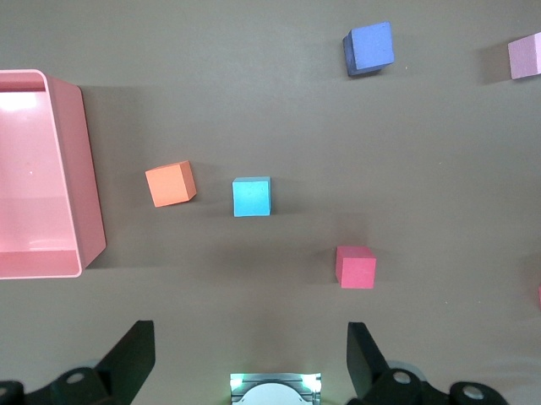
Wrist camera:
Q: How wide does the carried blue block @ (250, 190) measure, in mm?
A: 60 millimetres.
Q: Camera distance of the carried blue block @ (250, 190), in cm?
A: 54.0 centimetres.
